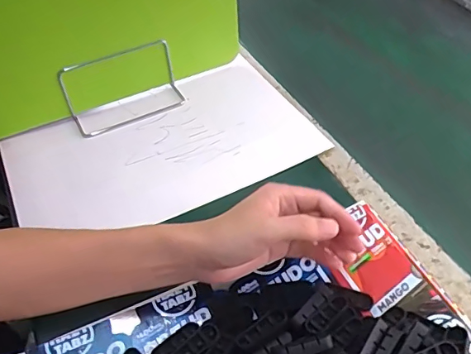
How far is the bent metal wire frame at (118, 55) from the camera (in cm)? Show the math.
Endpoints: (64, 102), (172, 67)
True span ≈ 15.0 cm
Span in pixels = √((172 − 64)² + (102 − 67)²) = 114 px
Focal length ≈ 460 px
Distance from the camera = focal length × true span ÷ span in pixels = 460 × 15.0 ÷ 114 = 60.5 cm
